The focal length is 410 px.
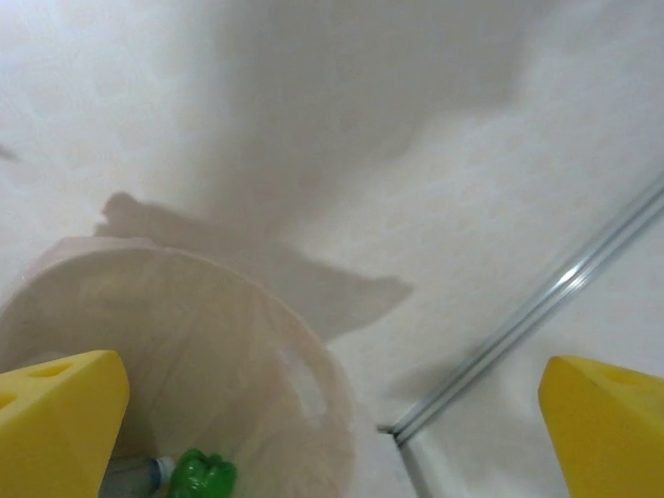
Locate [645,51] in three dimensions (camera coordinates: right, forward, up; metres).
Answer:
(0.332, 0.434, 0.210)

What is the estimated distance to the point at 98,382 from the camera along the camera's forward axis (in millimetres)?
84

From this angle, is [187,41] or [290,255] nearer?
[187,41]

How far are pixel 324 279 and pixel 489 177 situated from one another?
0.23 metres

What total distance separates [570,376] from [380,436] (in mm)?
788

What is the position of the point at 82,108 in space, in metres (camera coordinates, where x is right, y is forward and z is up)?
(-0.194, 0.314, 0.109)

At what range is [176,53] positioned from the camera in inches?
12.16

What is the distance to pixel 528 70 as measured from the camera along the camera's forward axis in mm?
405

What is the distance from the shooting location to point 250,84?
0.34 meters

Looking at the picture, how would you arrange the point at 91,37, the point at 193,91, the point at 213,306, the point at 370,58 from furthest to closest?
1. the point at 213,306
2. the point at 370,58
3. the point at 193,91
4. the point at 91,37

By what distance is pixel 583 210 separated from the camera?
1.911 feet

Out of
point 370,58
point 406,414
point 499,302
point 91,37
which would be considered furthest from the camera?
point 406,414

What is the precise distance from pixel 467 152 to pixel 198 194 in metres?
0.29

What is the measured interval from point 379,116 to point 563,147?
0.826 feet

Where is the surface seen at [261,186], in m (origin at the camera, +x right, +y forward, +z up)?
(-0.069, 0.404, 0.061)

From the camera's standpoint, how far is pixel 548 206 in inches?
21.83

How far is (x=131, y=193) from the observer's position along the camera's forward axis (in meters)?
0.37

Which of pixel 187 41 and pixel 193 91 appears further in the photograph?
pixel 193 91

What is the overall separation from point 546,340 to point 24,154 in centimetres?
74.6

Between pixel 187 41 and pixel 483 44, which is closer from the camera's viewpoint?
pixel 187 41

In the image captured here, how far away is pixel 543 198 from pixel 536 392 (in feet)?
1.11

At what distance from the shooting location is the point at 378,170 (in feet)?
1.42

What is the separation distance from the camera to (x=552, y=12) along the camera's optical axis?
373 mm
